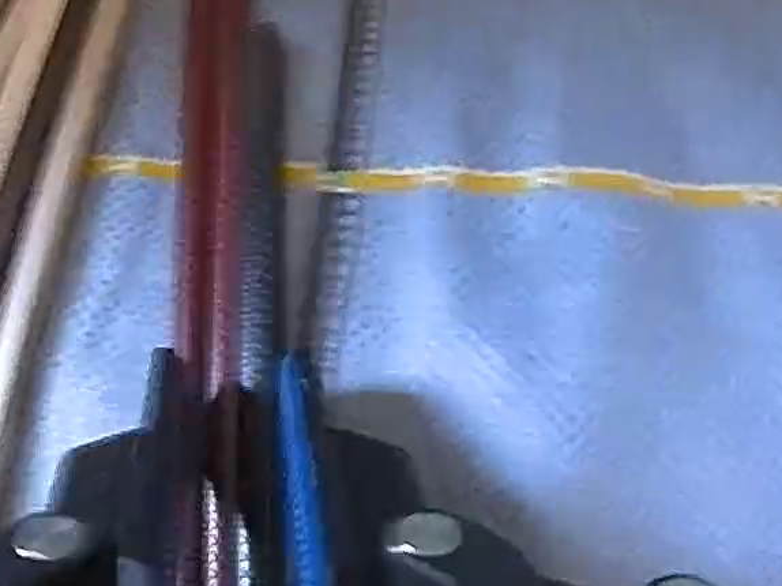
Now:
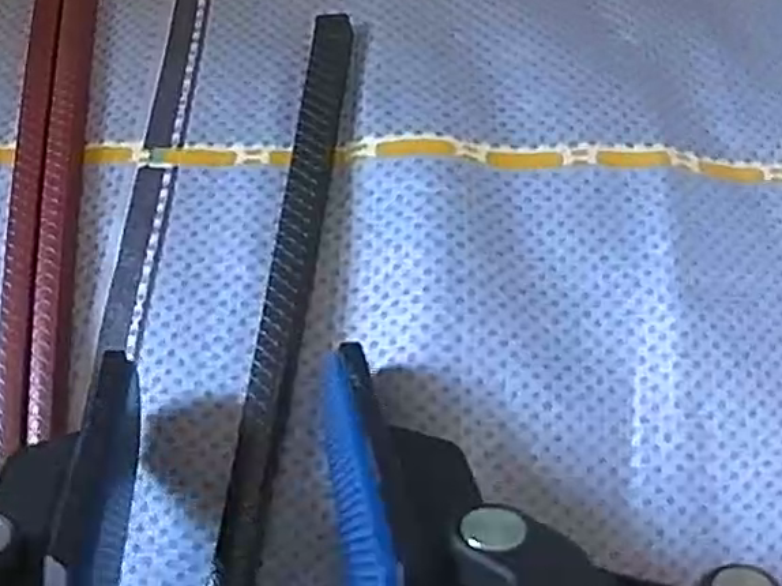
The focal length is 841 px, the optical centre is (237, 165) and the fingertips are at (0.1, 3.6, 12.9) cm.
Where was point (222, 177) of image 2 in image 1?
[409, 203]
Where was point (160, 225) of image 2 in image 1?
[343, 253]
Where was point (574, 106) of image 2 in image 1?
[754, 144]
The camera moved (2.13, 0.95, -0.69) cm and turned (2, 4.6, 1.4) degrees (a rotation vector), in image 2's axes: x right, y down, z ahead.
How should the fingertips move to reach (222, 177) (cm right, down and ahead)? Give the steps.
Match in image 1: (409, 203)
Lens distortion: small
With the camera's turn undone = (409, 203) rotated by (-2, -4.6, -1.4) degrees = (341, 228)
Parallax in x = 341 - 222 = 119 px
Pixels from centre = 341 - 237 = 104 px
Depth = (focal length · move right - pixels from centre · move ahead) / parallax = (841 · 2.13 - 104 · (-0.69)) / 119 = (1791.33 - (-71.76)) / 119 = 1863.09 / 119 = 15.7 cm
Right of the camera = (x - centre x) · depth / focal length = (222 - 237) · 15.7 / 841 = -0.3 cm
Down from the camera = (y - centre y) · depth / focal length = (177 - 165) · 15.7 / 841 = 0.2 cm
From the fingertips = (right, down, depth) - fingertips = (-0.3, 0.2, 15.7) - (0.1, 3.6, 12.9) = (-0.4, -3.4, 2.8) cm
Would the fingertips close on that exact spot? no
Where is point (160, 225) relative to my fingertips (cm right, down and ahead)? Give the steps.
Match in image 1: (343, 253)
Lens distortion: small
With the camera's turn undone = (343, 253) rotated by (-2, -4.6, -1.4) degrees = (278, 280)
Parallax in x = 278 - 160 = 118 px
Pixels from centre = 278 - 237 = 41 px
Depth = (focal length · move right - pixels from centre · move ahead) / parallax = (841 · 2.13 - 41 · (-0.69)) / 118 = (1791.33 - (-28.29)) / 118 = 1819.62 / 118 = 15.4 cm
Right of the camera = (x - centre x) · depth / focal length = (160 - 237) · 15.4 / 841 = -1.4 cm
Down from the camera = (y - centre y) · depth / focal length = (225 - 165) · 15.4 / 841 = 1.1 cm
From the fingertips = (right, down, depth) - fingertips = (-1.4, 1.1, 15.4) - (0.1, 3.6, 12.9) = (-1.5, -2.5, 2.5) cm
Would the fingertips close on that exact spot? no
